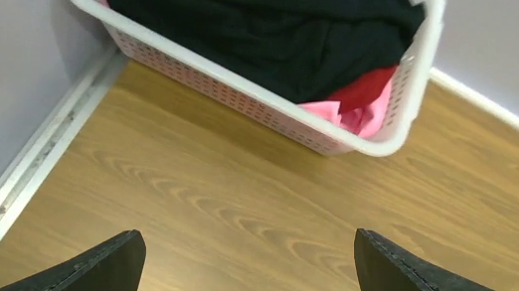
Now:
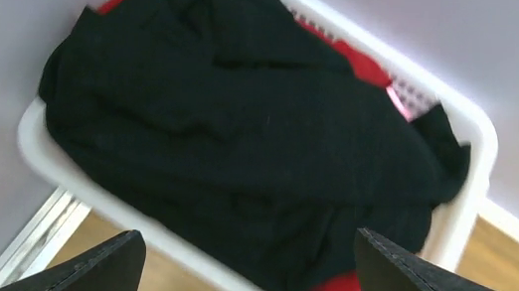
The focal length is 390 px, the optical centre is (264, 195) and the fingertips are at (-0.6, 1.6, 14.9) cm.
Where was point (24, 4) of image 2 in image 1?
out of view
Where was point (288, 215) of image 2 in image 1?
[294, 30]
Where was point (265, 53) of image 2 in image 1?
out of view
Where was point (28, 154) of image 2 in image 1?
out of view
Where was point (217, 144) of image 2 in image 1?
out of view
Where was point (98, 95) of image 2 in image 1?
out of view
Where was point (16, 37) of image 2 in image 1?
out of view
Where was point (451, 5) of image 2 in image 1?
out of view
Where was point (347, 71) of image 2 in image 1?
out of view
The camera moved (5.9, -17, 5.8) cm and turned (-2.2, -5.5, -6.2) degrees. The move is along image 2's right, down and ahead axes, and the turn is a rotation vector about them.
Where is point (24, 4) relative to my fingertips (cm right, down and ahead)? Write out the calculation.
Same point in image 1: out of view, so can't triangulate
Depth by eye ≈ 23.9 cm
Right of the camera ≈ -14.9 cm
Down from the camera ≈ -11.9 cm
Offset = (right, down, depth) - fingertips = (-14.9, -11.9, 23.9) - (-0.6, 1.6, 14.9) = (-14.3, -13.5, 9.0) cm
Between the fingers? no
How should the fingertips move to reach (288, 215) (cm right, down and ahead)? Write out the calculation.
Same point in image 1: (294, 30)
Lens distortion: small
With the camera's turn undone = (294, 30) rotated by (2.2, 5.5, 6.2) degrees = (352, 16)
Shift in y = 16 - 215 = -199 px
Pixels from centre = 16 - 195 = -179 px
Depth = (focal length × move down - pixels from centre × move ahead) / shift = (390 × (-17) - (-179) × 5.8) / (-199) = (-6630 - (-1038.2)) / (-199) = -5591.8 / (-199) = 28.1 cm
Right of the camera = (x - centre x) × depth / focal length = (288 - 264) × 28.1 / 390 = 1.7 cm
Down from the camera = (y - centre y) × depth / focal length = (215 - 195) × 28.1 / 390 = 1.4 cm
Offset = (right, down, depth) - fingertips = (1.7, 1.4, 28.1) - (-0.6, 1.6, 14.9) = (2.3, -0.2, 13.2) cm
Between the fingers? no
